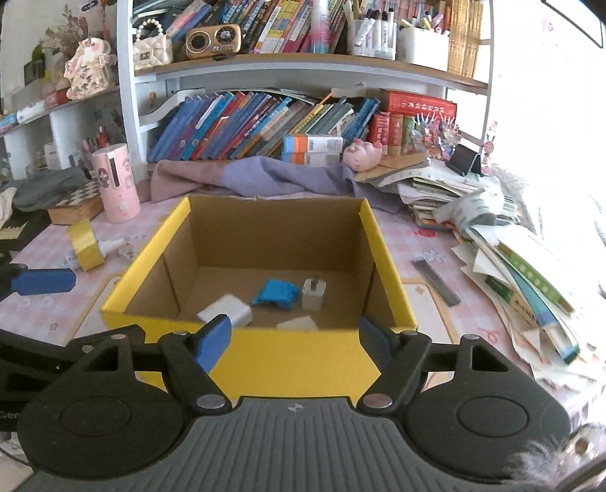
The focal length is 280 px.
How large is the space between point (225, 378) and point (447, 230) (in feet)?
1.670

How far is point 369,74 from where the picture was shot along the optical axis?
727 millimetres

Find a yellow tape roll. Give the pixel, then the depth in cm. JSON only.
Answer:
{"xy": [85, 244], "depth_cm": 37.4}

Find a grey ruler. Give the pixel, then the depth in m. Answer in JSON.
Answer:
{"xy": [436, 282], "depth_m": 0.400}

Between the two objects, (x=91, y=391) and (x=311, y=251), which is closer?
(x=91, y=391)

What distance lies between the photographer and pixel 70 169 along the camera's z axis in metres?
0.665

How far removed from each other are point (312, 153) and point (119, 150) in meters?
0.457

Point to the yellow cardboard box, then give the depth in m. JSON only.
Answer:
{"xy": [261, 356], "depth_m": 0.200}

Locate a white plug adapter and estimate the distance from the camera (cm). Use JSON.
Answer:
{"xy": [313, 294], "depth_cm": 34.2}

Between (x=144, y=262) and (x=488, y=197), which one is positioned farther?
(x=488, y=197)

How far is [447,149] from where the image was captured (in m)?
0.637

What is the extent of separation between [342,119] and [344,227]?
44.8cm

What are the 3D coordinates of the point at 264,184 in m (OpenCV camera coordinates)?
(-0.065, -0.158, 0.644)

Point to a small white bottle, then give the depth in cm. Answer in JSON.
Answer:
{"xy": [112, 245], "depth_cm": 42.8}

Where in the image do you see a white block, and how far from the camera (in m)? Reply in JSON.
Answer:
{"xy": [231, 303], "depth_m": 0.326}

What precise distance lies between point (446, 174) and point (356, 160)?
218 millimetres

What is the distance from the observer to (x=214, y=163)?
637 mm

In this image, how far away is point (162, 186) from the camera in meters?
0.632

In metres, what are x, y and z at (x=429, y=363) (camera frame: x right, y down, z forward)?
(0.042, 0.035, 0.075)

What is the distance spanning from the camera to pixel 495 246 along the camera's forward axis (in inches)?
14.79

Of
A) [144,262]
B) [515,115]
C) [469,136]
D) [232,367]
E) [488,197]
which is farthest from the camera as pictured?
[515,115]

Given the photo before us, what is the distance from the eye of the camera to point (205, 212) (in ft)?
1.226

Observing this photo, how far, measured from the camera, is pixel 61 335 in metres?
0.290
